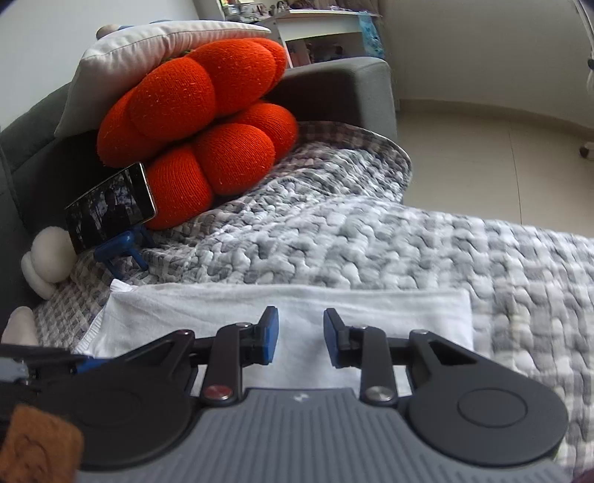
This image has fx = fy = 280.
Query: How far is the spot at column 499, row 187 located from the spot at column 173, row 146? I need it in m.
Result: 1.089 meters
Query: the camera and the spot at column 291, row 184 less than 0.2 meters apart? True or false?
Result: false
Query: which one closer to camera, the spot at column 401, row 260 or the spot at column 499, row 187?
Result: the spot at column 401, row 260
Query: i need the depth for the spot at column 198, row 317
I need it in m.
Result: 0.203 meters
